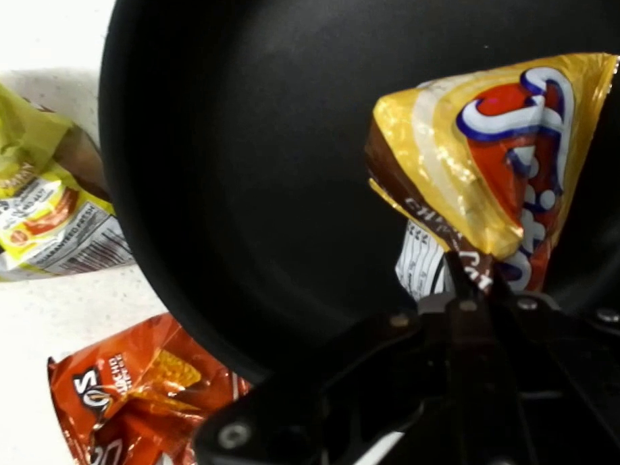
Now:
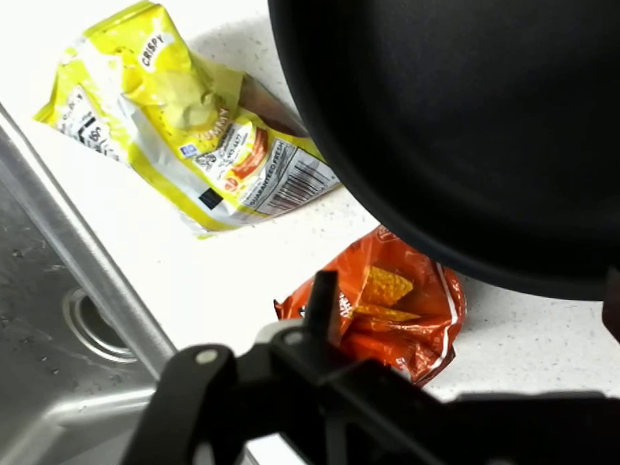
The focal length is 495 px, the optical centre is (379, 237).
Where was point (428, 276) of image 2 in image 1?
[219, 370]
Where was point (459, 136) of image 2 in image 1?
[279, 243]
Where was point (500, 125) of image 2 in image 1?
[318, 243]
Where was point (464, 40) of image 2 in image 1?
[300, 161]
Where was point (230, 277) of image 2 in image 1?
[4, 321]
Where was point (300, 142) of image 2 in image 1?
[114, 210]
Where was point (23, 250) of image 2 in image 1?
out of view
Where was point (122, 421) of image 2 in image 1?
out of view
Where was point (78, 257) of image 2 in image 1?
out of view
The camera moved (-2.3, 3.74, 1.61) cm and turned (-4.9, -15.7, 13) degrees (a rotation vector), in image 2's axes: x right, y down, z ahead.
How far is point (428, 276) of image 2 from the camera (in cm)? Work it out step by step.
In image 1: (219, 370)
Lens distortion: small
Without the rotation = (219, 370) rotated by (4.9, 15.7, -13) degrees = (387, 337)
Disparity in y = 337 − 276 = 61 px
Pixels from centre = 337 − 237 = 100 px
Depth = (focal length × move down − pixels from centre × move ahead) ÷ disparity = (495 × 3.74 − 100 × 1.61) ÷ 61 = (1851.3 − 161) ÷ 61 = 1690.3 ÷ 61 = 27.7 cm
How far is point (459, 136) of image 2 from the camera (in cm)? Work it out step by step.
In image 1: (279, 243)
Lens distortion: small
Without the rotation = (279, 243) rotated by (4.9, 15.7, -13) degrees = (414, 208)
Disparity in y = 208 − 136 = 72 px
Pixels from centre = 208 − 237 = -29 px
Depth = (focal length × move down − pixels from centre × move ahead) ÷ disparity = (495 × 3.74 − (-29) × 1.61) ÷ 72 = (1851.3 − (-46.69)) ÷ 72 = 1897.99 ÷ 72 = 26.4 cm
